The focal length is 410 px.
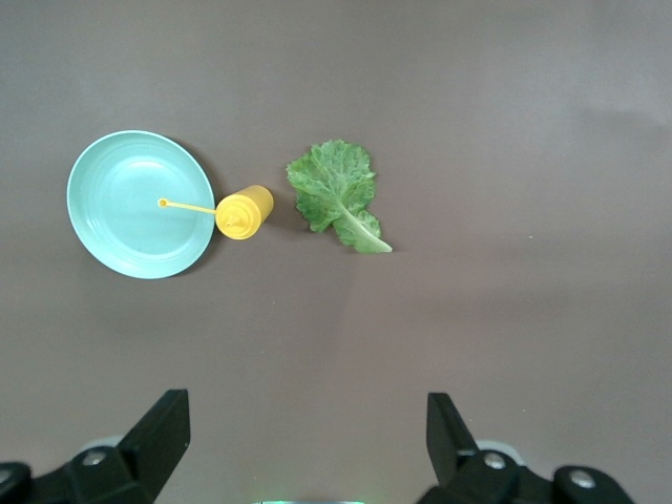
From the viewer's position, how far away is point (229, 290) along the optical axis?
594mm

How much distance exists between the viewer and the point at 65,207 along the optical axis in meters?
0.57

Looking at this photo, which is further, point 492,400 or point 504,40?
point 492,400

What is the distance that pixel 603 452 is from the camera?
65.6cm

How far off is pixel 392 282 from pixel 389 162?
17.1 centimetres

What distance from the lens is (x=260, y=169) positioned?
21.83 inches

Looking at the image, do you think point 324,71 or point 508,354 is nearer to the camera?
point 324,71

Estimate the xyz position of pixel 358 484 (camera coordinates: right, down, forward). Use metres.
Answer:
(0.033, 0.384, 0.671)

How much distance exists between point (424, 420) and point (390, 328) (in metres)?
0.17

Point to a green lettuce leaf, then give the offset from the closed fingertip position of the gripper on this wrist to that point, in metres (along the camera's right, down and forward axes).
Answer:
[339, 192], offset (0.012, -0.141, 0.375)

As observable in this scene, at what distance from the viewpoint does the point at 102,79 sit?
52.7 cm

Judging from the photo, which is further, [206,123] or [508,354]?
[508,354]

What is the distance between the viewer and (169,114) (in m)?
0.54

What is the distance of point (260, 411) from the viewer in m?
0.64

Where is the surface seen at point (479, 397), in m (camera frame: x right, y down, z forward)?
(0.220, 0.225, 0.633)

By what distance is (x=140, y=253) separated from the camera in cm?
57.3

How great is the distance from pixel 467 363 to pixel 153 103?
1.907 feet

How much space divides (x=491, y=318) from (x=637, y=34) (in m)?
0.42

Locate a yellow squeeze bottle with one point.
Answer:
(243, 211)
